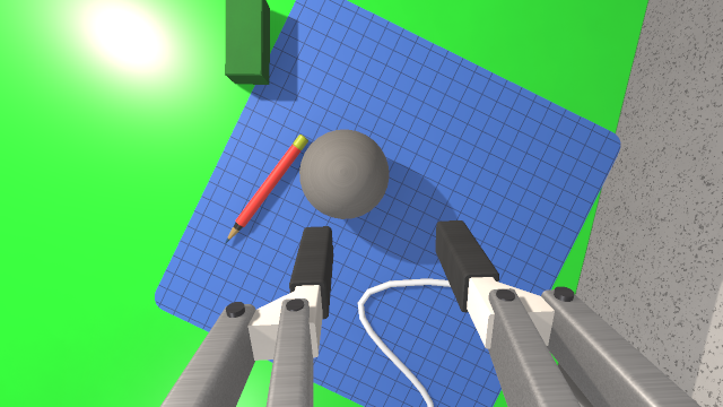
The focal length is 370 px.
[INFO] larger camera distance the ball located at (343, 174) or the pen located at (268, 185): The pen.
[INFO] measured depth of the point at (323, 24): 30.9 centimeters.
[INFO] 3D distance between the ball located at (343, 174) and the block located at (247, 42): 13.5 centimeters.
